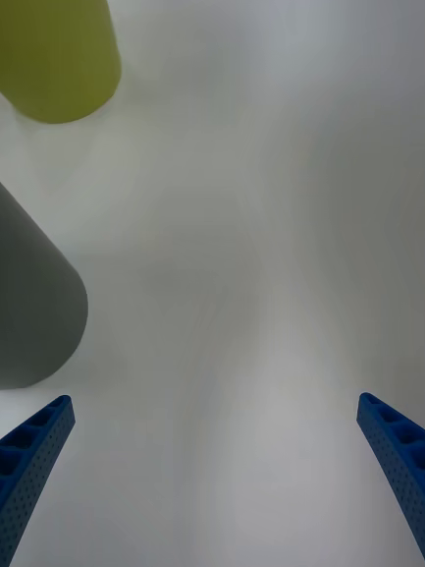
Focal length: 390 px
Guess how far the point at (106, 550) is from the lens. 0.351 m.
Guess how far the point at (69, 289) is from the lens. 0.370 m.
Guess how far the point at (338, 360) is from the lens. 0.389 m.
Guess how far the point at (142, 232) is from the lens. 0.450 m.
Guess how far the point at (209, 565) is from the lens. 0.340 m.
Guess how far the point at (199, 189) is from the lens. 0.462 m.
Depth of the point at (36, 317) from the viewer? 0.314 m.
